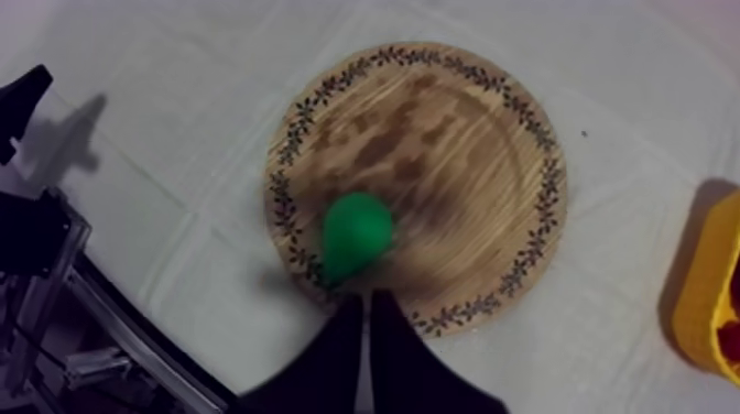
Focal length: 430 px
A straight line from the board @ (463, 143) to point (626, 303) would be 246 millimetres long.
The vector from the pear @ (355, 233) to point (488, 239) has a length of 134 millimetres.
Judging by eye, the pear @ (355, 233) is 366 millimetres from the camera.
Measured point to point, point (230, 115) and point (575, 300) are 418 millimetres apart.
